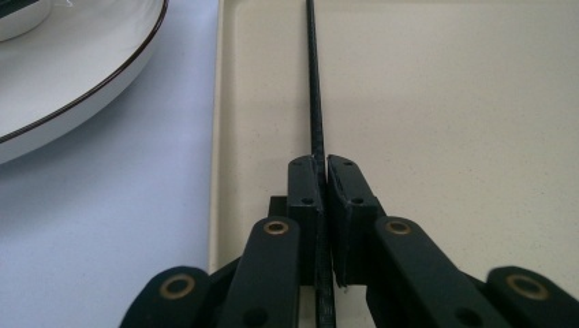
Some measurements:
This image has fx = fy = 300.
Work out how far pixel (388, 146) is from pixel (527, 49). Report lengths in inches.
5.1 in
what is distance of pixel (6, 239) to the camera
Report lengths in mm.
102 mm
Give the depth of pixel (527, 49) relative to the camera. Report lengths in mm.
181 mm
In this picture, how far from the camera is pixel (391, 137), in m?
0.136 m
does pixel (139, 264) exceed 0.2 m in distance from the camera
no
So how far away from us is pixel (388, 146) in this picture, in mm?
133 mm
